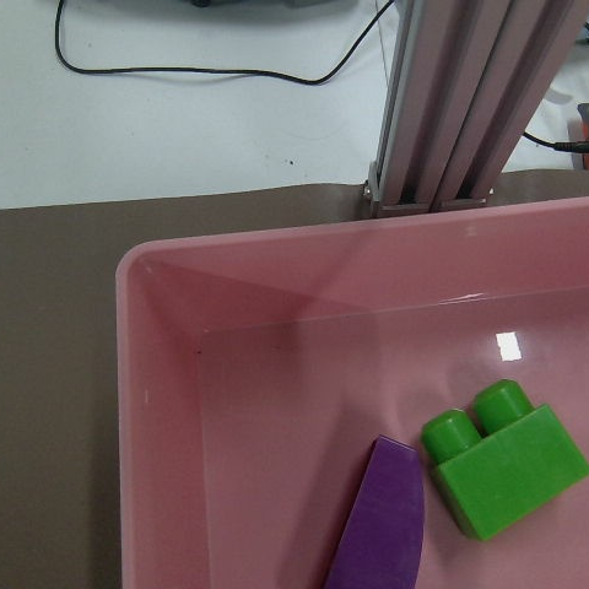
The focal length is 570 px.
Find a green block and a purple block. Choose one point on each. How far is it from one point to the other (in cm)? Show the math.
Green block: pixel (507, 473), depth ~ 26.9 cm
Purple block: pixel (379, 523), depth ~ 26.0 cm
Difference across the image ~ 6.4 cm
Depth difference = 26.9 - 26.0 = 0.9 cm
Straight-line distance = sqrt(difference across the image**2 + depth difference**2) = sqrt(6.4**2 + 0.9**2) = 6.5 cm
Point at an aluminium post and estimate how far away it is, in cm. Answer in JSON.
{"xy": [474, 98], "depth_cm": 24.1}
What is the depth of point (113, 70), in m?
0.505
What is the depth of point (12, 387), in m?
0.309
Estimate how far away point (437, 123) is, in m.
0.252
